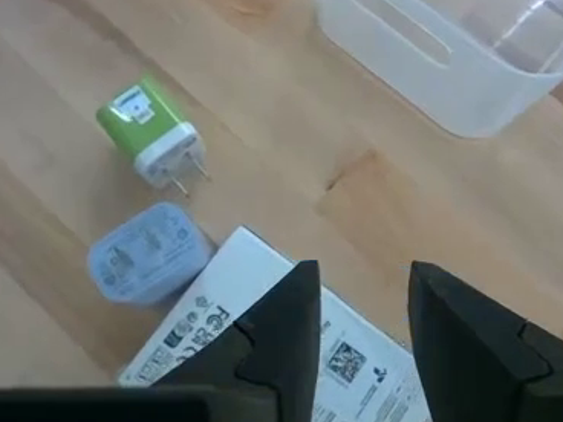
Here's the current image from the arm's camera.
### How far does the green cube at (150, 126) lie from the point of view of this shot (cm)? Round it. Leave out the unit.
22

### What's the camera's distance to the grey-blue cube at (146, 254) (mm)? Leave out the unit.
199

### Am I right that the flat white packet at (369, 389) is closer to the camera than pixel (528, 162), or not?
Yes

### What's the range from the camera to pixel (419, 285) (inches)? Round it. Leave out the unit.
4

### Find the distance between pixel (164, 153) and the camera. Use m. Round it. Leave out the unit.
0.22

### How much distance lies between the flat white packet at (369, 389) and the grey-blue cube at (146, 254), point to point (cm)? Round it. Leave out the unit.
11

